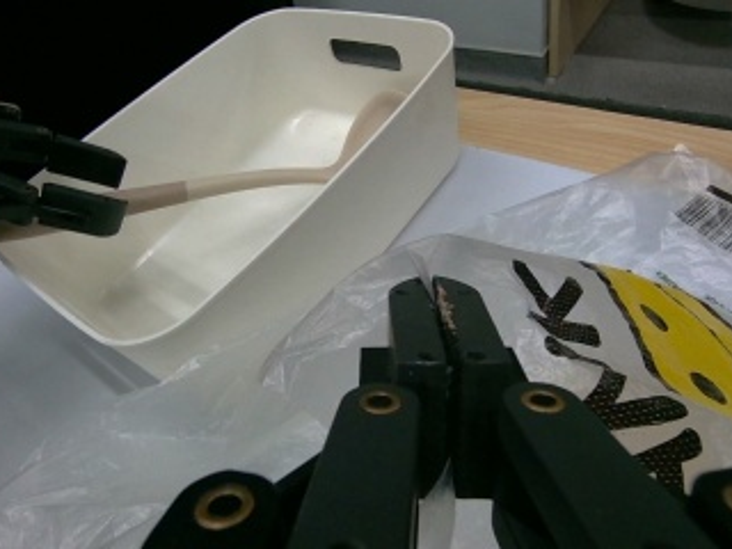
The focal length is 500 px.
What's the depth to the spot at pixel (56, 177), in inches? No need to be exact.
That's 13 inches.
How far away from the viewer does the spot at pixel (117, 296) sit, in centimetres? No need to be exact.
Roughly 38 centimetres.
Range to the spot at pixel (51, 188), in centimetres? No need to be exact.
It's 26 centimetres away.
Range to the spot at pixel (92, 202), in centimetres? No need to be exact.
About 27 centimetres from the camera.
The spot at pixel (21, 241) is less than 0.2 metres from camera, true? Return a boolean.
false
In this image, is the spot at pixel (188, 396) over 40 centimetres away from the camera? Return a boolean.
false
